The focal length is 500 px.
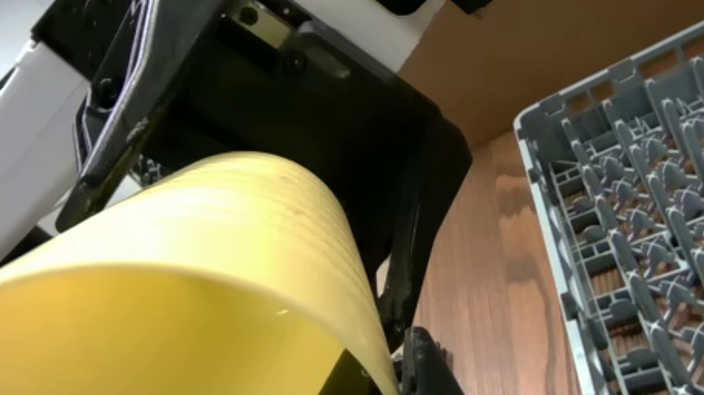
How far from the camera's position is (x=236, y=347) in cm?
12.9

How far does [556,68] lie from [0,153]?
706mm

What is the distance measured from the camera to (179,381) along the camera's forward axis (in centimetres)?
12.0

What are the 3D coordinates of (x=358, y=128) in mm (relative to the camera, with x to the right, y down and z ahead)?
(3, -23, 169)

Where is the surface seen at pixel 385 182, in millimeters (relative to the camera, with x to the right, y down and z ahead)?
(12, -5, 173)

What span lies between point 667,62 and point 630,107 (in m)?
0.07

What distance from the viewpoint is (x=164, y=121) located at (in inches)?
6.63

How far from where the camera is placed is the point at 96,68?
0.23 meters

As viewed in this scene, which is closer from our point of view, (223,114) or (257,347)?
(257,347)

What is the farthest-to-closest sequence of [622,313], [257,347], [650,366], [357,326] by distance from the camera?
1. [622,313]
2. [650,366]
3. [257,347]
4. [357,326]

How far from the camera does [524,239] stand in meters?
0.64

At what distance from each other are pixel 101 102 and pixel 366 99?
7.8 cm

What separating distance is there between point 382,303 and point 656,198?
503 mm

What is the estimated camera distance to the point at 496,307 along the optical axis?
586 millimetres

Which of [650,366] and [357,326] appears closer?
[357,326]

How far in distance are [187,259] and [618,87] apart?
0.67 metres

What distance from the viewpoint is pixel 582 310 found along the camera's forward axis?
1.410 ft

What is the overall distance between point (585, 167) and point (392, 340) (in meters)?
0.57

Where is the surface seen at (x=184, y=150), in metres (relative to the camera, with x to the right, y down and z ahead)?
(-0.055, -0.016, 0.171)

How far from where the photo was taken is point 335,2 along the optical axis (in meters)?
0.16

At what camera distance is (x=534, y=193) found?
1.722ft

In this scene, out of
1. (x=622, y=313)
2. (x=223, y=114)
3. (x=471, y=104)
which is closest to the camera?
(x=223, y=114)
